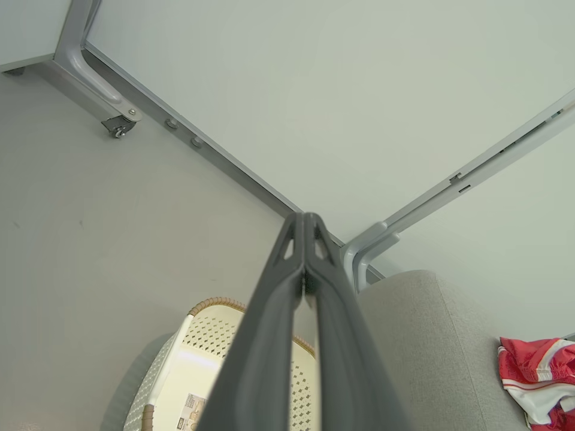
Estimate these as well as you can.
what is distance of the spot at 436,91 to the camera
Use millimeters. Number only.
676
Would you say the spot at 203,202 lies more than 400 millimetres from where the camera is? Yes or no?
Yes.
Which is nearer to the camera, would you say: the spot at 35,264 or the spot at 170,169?
spot at 35,264
